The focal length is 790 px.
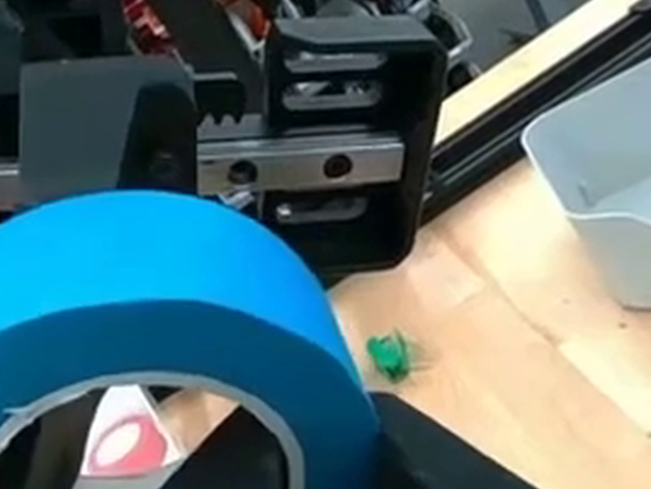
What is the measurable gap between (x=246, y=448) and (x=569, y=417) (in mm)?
398

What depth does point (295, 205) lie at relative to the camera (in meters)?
0.18

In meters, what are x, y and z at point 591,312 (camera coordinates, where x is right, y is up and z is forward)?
(0.162, -0.043, 0.503)

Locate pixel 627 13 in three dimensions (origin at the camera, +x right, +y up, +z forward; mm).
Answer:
(262, 201, 734)

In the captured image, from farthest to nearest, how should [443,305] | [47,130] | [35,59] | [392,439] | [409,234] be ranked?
[443,305]
[409,234]
[35,59]
[47,130]
[392,439]

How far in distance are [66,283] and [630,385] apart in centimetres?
41.6

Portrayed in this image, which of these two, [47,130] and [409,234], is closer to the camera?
[47,130]

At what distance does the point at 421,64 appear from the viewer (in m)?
0.16

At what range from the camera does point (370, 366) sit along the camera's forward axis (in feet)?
1.87

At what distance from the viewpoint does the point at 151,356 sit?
0.08 meters

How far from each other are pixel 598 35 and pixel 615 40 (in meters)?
0.02

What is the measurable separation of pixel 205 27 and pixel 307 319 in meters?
0.51

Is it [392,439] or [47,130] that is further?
[47,130]

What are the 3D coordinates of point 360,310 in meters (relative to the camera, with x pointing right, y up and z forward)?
(0.026, -0.053, 0.633)

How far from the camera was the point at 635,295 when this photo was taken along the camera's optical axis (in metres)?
0.48

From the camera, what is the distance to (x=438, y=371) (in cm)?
53.0

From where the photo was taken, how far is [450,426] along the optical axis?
48.7 cm

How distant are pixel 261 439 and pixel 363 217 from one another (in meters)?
0.10

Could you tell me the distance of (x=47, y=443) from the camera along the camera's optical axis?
10.7cm

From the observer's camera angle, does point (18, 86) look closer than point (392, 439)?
No

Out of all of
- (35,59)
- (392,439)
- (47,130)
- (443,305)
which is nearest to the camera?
(392,439)

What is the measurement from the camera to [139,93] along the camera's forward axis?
134 mm

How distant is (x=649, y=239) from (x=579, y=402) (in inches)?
3.81
